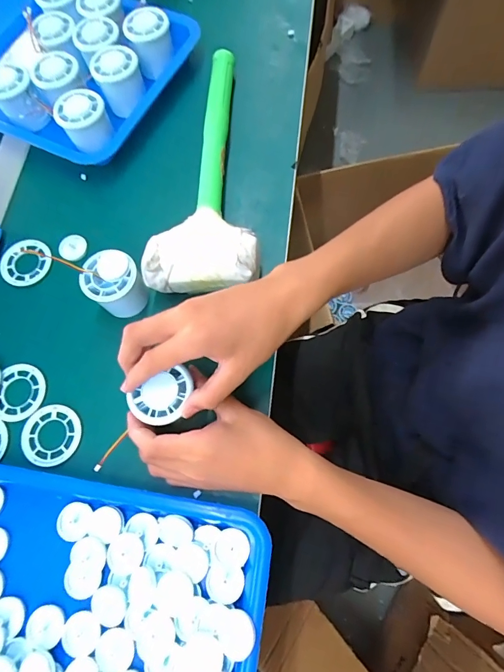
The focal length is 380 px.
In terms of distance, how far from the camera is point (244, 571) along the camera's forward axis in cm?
32.3

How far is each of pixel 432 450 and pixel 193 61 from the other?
583 millimetres

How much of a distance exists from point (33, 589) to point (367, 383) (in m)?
0.42

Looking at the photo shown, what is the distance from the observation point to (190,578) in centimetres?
31.8

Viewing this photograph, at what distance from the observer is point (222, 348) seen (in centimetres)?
28.9

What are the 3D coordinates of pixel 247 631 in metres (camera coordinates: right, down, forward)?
(-0.004, 0.230, 0.292)

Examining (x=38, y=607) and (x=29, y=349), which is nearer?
(x=38, y=607)

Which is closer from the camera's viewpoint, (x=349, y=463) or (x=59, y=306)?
(x=59, y=306)

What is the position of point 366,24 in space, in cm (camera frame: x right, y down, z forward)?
(44.0, -120.1, 144.7)

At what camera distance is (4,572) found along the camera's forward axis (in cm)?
33.1

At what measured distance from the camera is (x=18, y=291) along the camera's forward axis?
0.42 metres

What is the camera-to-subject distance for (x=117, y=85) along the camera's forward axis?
17.88 inches

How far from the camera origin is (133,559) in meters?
0.32

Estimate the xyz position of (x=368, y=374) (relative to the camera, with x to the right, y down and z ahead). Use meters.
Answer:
(0.155, 0.051, 0.500)

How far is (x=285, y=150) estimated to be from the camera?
477 mm

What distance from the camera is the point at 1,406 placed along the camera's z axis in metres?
0.38

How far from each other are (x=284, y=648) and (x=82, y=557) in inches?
18.39

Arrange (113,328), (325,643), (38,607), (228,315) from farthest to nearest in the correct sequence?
(325,643) → (113,328) → (38,607) → (228,315)

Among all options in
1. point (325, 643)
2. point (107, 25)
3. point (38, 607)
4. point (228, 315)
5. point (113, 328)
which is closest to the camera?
point (228, 315)

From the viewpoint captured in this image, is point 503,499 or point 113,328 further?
point 113,328

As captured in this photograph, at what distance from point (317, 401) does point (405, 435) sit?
0.14m

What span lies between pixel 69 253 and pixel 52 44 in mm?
266
